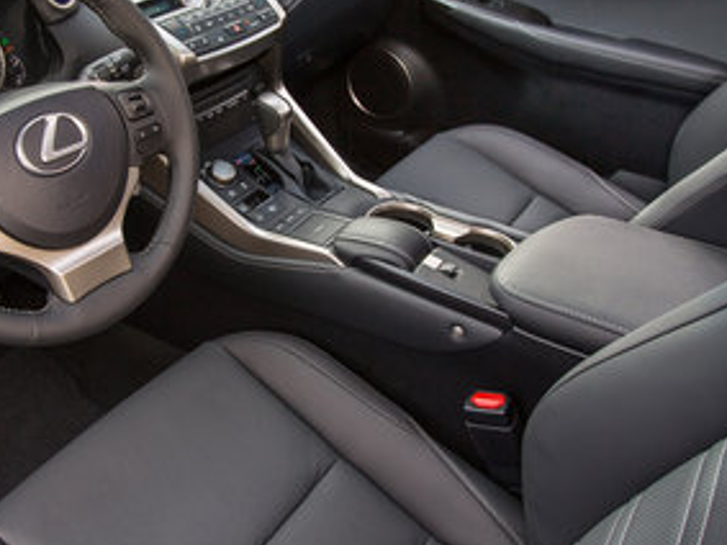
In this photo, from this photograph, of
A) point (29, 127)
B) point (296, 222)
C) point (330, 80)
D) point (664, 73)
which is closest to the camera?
point (29, 127)

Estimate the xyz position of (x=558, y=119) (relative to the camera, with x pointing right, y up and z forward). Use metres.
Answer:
(0.53, 0.43, 2.28)

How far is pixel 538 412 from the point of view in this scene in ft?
3.17

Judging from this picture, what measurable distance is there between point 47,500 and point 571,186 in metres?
1.31

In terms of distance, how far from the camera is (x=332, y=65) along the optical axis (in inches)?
98.7

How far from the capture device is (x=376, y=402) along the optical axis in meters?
1.22

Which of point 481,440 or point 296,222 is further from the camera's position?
point 296,222

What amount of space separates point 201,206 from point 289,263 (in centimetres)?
23

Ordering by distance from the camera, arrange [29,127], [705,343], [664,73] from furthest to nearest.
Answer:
[664,73], [29,127], [705,343]

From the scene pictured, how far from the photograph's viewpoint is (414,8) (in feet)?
8.14

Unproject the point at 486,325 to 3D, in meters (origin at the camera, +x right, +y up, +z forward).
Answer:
(0.18, -0.08, 1.28)

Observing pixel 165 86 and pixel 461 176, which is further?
pixel 461 176

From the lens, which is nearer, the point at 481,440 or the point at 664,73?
the point at 481,440

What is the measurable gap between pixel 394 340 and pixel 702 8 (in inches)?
49.1

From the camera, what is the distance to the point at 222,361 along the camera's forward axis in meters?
1.25

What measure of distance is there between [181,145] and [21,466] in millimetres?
927

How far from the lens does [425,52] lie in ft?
8.20

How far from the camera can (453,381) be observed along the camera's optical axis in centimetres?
137

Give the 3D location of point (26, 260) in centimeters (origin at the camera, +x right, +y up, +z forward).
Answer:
(-47, 2, 107)

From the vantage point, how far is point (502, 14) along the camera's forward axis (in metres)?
2.30

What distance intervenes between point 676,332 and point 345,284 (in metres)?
0.68

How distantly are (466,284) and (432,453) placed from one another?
1.04 ft

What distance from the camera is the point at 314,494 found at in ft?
3.71
